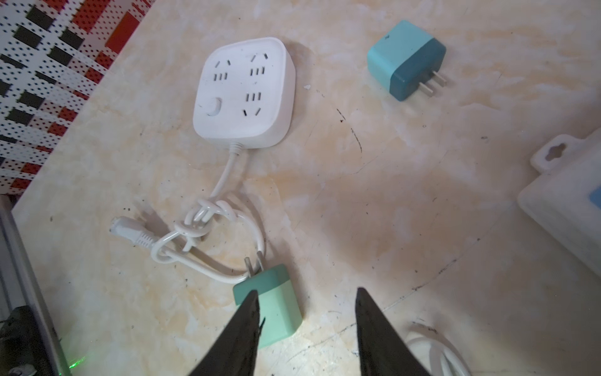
Which one is closer up, point (x=129, y=333) or point (x=238, y=33)?
(A) point (x=129, y=333)
(B) point (x=238, y=33)
(A) point (x=129, y=333)

Which one is closer up, point (x=552, y=285) or point (x=325, y=18)?
(A) point (x=325, y=18)
(B) point (x=552, y=285)
(B) point (x=552, y=285)

How far is point (x=372, y=16) located from point (x=251, y=185)?
(A) 111 mm
(B) 623 mm
(C) 197 mm
(D) 350 mm
(C) 197 mm

So how far away from us is point (x=372, y=16) in this picture?
(A) 208 mm
(B) 977 mm
(C) 348 mm
(D) 583 mm
(A) 208 mm

